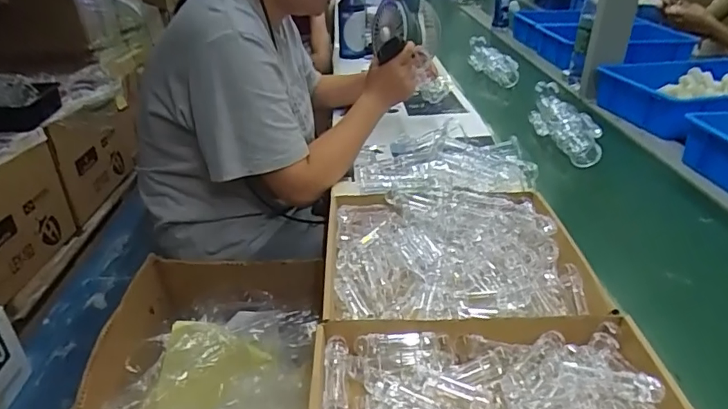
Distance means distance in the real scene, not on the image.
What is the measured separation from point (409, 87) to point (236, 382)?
24.89 inches

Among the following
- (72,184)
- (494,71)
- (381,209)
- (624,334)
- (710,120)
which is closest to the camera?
(624,334)

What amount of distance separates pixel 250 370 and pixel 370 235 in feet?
0.957

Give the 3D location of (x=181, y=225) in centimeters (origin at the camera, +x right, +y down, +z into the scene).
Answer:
(-34.2, 3.9, 94.3)

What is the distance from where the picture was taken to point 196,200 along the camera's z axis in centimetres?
93.2

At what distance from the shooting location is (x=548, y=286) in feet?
1.943

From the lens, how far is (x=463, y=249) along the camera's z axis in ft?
2.078

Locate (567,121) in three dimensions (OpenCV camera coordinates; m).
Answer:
(0.414, -0.169, 1.027)

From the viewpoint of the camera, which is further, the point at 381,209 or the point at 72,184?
the point at 72,184

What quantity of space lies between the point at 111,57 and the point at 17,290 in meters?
1.127

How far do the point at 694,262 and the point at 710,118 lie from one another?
336 mm

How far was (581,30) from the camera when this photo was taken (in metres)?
1.335

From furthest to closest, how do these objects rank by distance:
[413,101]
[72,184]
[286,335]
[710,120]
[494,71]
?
1. [72,184]
2. [494,71]
3. [413,101]
4. [710,120]
5. [286,335]

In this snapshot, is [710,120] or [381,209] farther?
[710,120]

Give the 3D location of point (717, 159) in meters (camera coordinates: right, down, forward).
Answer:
(0.638, -0.082, 0.912)

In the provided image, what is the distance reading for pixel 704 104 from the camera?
3.465 feet

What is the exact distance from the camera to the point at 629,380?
43.0 cm

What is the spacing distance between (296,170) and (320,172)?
0.147ft

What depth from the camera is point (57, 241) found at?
5.992ft

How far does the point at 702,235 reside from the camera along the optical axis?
792 mm

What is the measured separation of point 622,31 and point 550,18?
830mm

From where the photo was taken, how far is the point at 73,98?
1.952 metres

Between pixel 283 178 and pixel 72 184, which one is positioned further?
pixel 72 184
